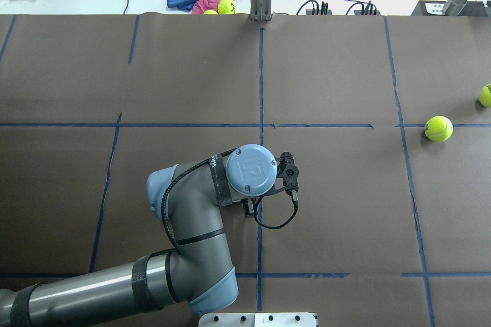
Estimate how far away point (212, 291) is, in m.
0.448
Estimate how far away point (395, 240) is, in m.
0.788
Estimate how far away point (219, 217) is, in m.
0.487
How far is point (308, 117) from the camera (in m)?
0.905
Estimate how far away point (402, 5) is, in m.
1.199
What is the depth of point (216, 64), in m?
0.971
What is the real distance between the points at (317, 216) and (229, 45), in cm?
58.7
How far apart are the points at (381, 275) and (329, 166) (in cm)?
29.4
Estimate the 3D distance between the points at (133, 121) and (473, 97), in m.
0.988
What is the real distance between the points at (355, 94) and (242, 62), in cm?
35.4
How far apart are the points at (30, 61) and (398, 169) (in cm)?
113.0
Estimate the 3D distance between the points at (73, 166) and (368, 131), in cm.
80.9
